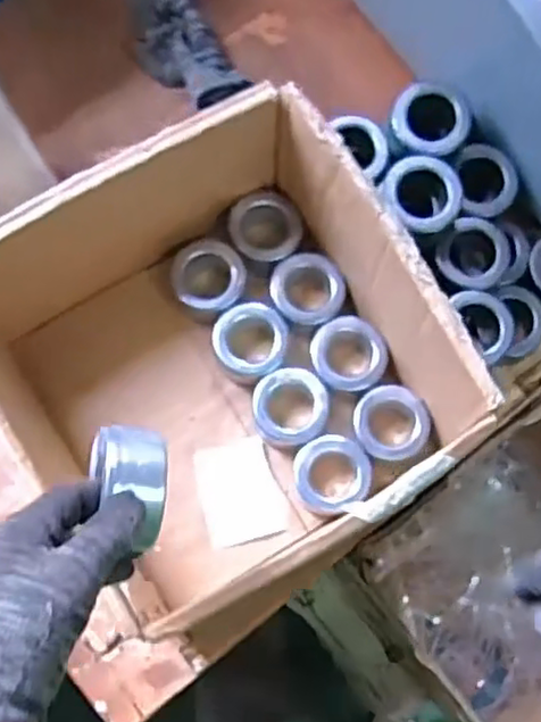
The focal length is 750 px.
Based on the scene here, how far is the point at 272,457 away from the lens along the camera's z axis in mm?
694

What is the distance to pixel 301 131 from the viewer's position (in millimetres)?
610

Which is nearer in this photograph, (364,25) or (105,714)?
(105,714)

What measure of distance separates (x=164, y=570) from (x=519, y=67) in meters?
0.52

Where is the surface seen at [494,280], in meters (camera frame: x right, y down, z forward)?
(0.204, -0.071, 0.688)

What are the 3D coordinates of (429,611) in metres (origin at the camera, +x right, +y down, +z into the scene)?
(0.213, 0.336, 0.964)

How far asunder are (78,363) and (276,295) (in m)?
0.20

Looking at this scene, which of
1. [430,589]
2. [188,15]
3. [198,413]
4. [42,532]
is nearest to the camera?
[42,532]

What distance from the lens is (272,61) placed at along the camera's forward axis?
31.93 inches

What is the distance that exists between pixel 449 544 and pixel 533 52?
583 millimetres

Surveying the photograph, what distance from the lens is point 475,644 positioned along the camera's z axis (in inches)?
36.07

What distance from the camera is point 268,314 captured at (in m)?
0.69

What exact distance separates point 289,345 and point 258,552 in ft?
0.64

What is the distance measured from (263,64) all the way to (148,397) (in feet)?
1.19

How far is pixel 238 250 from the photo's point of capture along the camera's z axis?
72.2 centimetres

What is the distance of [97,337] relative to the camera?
73.1 cm

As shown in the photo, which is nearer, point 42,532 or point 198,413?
point 42,532

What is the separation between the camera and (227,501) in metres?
0.69

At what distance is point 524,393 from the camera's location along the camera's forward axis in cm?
73.0

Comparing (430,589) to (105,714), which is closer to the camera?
(105,714)

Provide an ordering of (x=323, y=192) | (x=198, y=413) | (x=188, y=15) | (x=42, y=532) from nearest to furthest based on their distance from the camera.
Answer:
(x=42, y=532) → (x=323, y=192) → (x=198, y=413) → (x=188, y=15)

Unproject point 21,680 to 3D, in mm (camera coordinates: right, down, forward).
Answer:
(-115, 147, 334)

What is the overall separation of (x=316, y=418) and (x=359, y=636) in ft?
1.45
